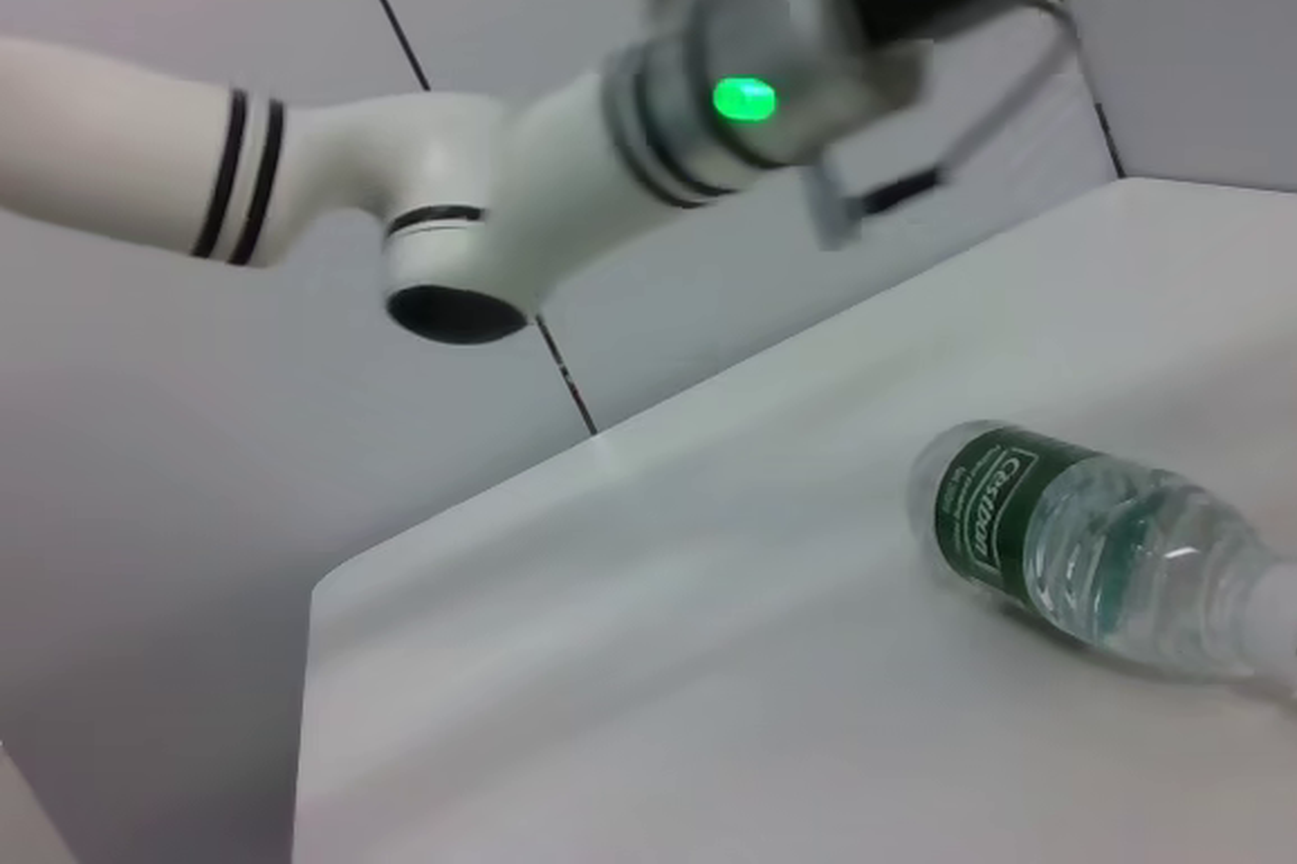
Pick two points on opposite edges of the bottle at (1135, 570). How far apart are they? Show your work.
True size ≈ 5.8 cm
Opposite edges: (1105, 649), (1173, 473)
Apparent size = √((1173 − 1105)² + (649 − 473)²) = 189 px
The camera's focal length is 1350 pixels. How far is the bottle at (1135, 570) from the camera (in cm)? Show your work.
Depth = focal length × true size / apparent size = 1350 × 5.8 / 189 = 41.4 cm
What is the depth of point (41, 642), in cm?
80.6
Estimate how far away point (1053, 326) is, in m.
0.72
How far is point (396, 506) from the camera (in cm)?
84.7
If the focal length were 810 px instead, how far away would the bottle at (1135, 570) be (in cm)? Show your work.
Depth = focal length × true size / apparent size = 810 × 5.8 / 189 = 24.9 cm
